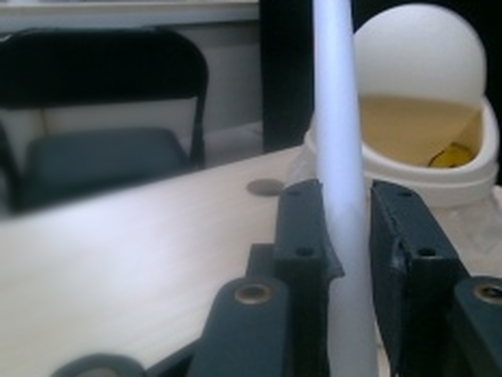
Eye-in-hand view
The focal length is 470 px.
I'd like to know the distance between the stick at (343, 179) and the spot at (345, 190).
About 0.3 centimetres.
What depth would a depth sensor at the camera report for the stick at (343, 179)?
About 10.6 centimetres.
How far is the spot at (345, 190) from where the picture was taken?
About 10.4 centimetres.
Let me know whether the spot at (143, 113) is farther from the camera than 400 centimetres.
No.
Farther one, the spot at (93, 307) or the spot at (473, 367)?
The spot at (93, 307).
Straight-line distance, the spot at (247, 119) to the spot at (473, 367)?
About 208.8 centimetres.
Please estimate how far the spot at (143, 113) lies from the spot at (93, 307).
About 142.7 centimetres.
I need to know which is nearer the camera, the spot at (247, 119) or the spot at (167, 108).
The spot at (167, 108).
